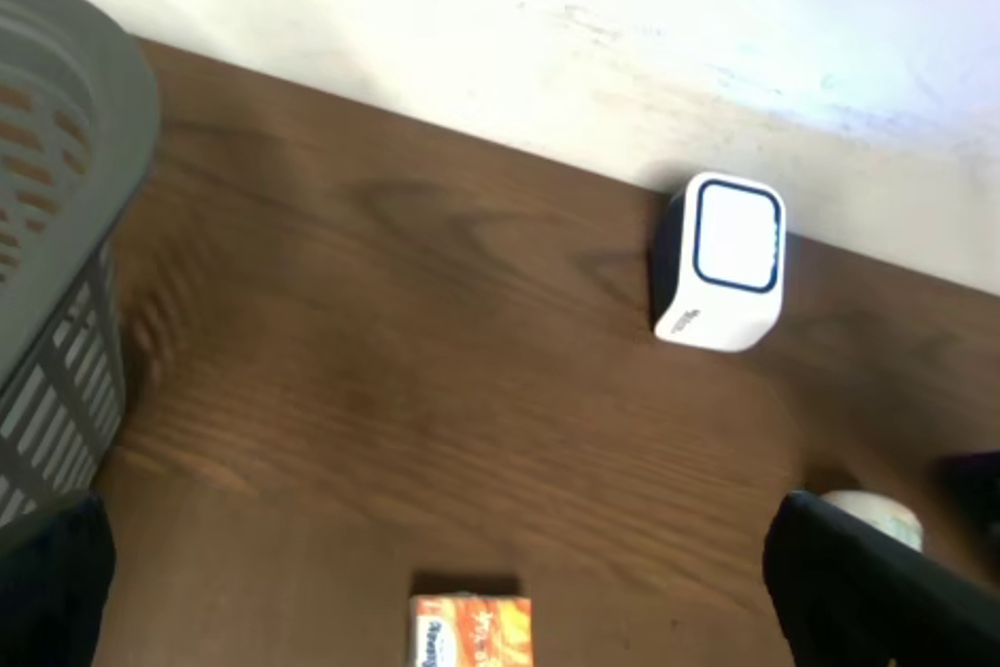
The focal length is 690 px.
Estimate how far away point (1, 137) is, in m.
0.306
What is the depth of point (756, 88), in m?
0.535
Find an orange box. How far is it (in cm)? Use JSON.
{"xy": [474, 627], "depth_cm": 40.4}
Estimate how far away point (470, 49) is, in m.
0.559
